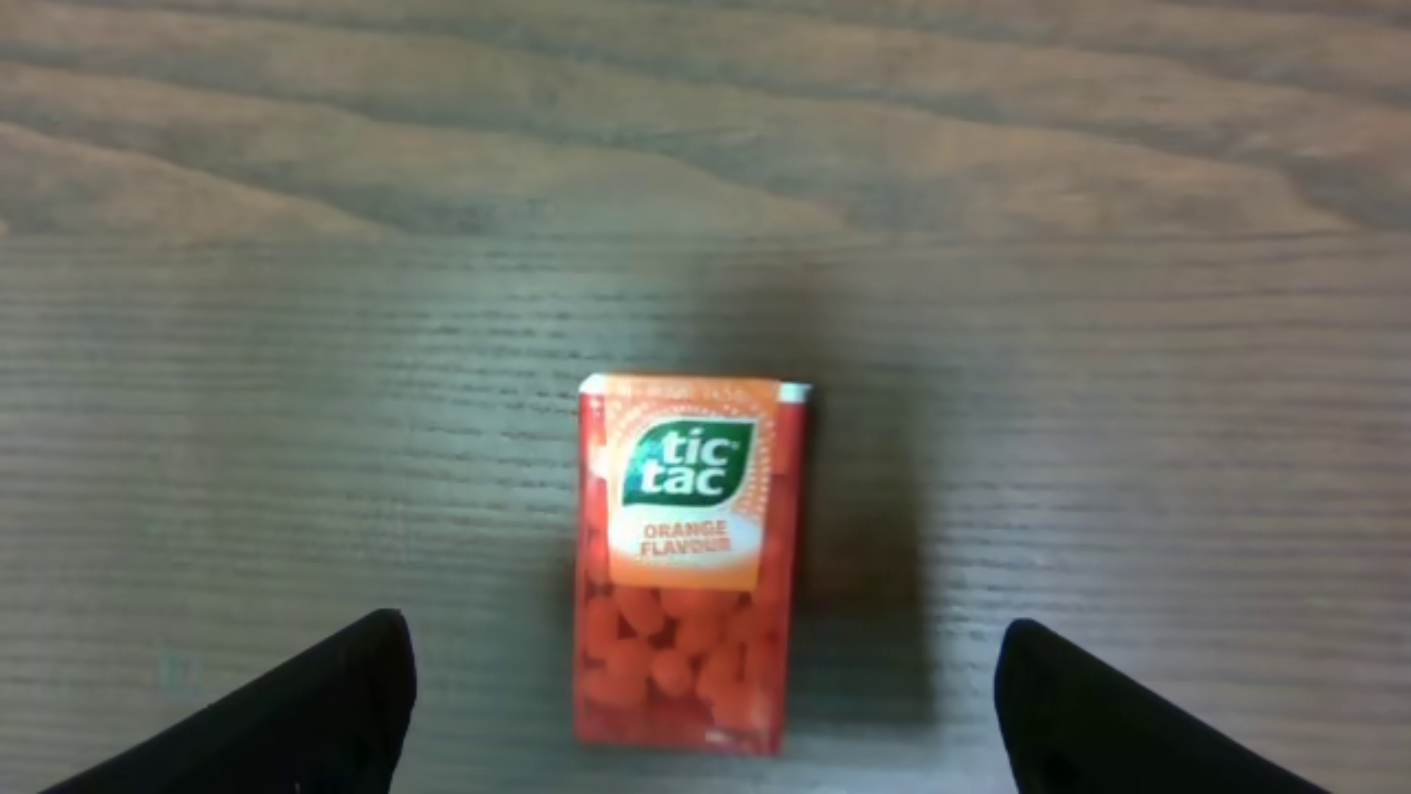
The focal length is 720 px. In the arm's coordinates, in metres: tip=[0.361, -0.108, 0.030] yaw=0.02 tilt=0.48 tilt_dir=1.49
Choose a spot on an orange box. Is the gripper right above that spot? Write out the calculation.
Orange box: at (691, 563)
Going straight down, the gripper lands at: (693, 618)
Gap right in the picture ≈ -0.001 m
Gap up in the picture ≈ 0.009 m
Picture right, in the arm's axes = (cos(yaw), sin(yaw)) = (cos(0.02), sin(0.02)) = (1.000, 0.020)
Picture up, in the arm's axes = (-sin(yaw), cos(yaw)) = (-0.020, 1.000)
Move = gap right × picture right + gap up × picture up = -0.001 × (1.000, 0.020) + 0.009 × (-0.020, 1.000) = (-0.001, 0.009) m
Goal = tip + move = (0.361, -0.108) + (-0.001, 0.009) = (0.360, -0.099) m
Length of the move = √((-0.001)² + 0.009²) = 0.009 m
Lined up (within 0.02 m)? 0.009 < 0.02, so yes
